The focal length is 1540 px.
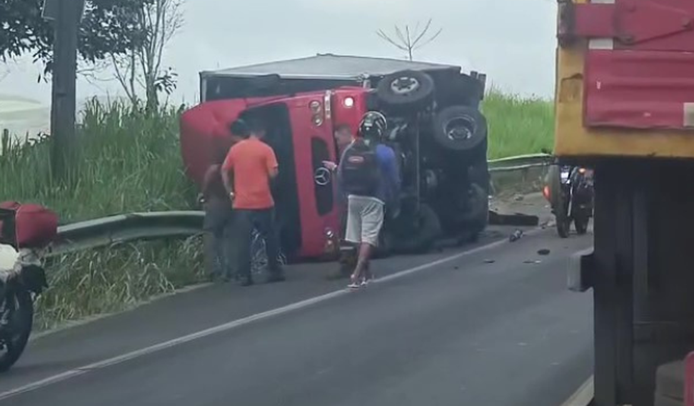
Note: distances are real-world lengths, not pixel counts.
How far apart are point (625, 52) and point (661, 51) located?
12cm

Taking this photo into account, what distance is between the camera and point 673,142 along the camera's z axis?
542 cm

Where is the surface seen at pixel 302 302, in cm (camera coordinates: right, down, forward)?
(-43, 97, 1503)

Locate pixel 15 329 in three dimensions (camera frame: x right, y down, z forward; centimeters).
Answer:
(-241, 92, 1121)

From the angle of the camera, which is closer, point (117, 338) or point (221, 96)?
point (117, 338)

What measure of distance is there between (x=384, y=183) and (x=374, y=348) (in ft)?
18.0

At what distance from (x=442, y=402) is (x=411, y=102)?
1058cm

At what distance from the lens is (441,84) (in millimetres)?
21484

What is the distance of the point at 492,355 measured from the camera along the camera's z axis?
11469mm

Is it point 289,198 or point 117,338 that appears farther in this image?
point 289,198

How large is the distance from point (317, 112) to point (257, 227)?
2.34 m

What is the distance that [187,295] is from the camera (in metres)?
15.8

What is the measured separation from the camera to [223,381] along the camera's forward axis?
10508 mm

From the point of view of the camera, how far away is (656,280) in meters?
6.32

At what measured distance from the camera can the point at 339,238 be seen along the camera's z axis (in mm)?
18734

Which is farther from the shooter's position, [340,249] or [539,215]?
[539,215]

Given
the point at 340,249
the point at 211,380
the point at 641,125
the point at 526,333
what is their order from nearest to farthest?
the point at 641,125, the point at 211,380, the point at 526,333, the point at 340,249

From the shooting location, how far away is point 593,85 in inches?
217

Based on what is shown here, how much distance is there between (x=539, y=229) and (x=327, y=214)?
5343 millimetres

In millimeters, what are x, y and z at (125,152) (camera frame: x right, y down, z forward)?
(-2753, -635, 19188)

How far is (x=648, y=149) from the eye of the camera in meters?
5.44

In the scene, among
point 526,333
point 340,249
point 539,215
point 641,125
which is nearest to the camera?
point 641,125

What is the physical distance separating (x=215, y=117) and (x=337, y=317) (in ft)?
18.3
